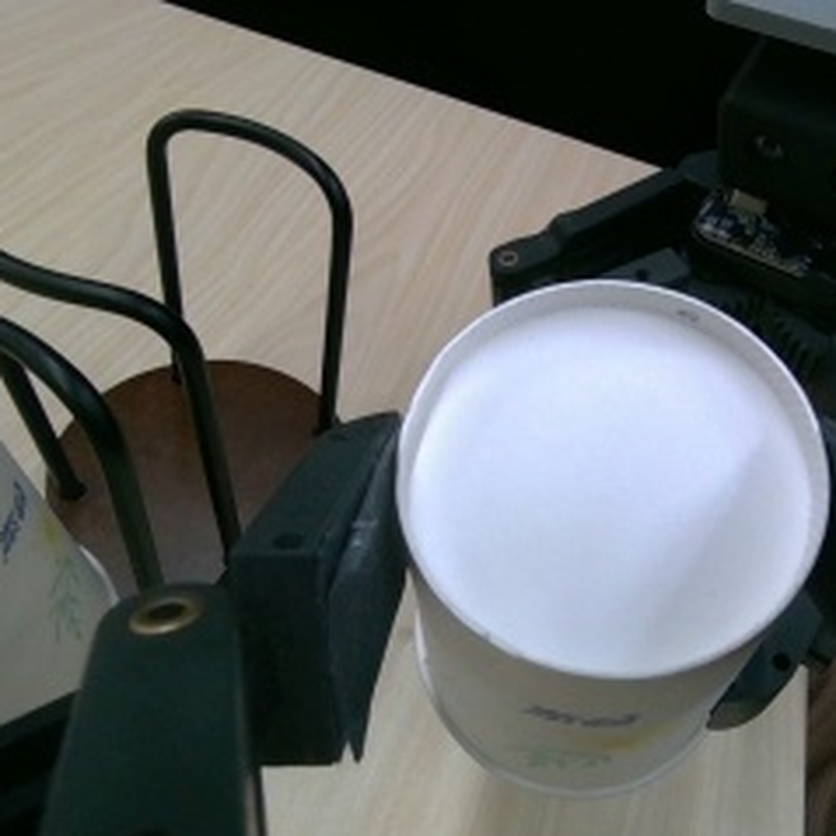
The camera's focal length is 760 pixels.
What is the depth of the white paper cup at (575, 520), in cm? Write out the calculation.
True span ≈ 4.7 cm
Endpoints: (411, 410), (757, 641)
Apparent span = √((757 − 411)² + (641 − 410)²) = 416 px
Depth = focal length × true span ÷ apparent span = 760 × 4.7 ÷ 416 = 8.6 cm
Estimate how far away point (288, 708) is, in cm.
7.2
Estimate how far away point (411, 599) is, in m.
0.278
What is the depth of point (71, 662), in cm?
17.3
